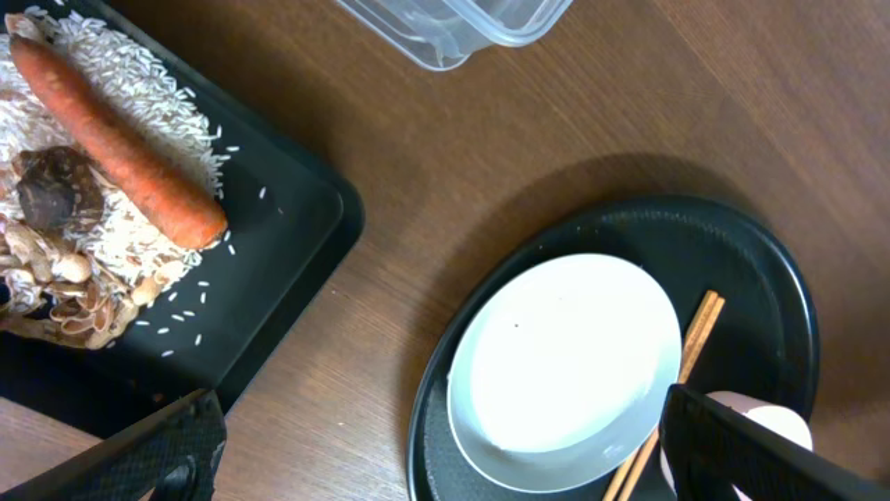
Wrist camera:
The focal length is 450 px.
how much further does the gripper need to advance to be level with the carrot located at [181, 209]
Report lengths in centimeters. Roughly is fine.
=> 14
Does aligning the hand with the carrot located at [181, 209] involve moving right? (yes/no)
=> no
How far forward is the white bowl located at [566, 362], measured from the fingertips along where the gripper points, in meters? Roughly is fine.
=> 0.20
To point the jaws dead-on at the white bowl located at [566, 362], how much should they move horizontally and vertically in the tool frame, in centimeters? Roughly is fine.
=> right 9; down 15
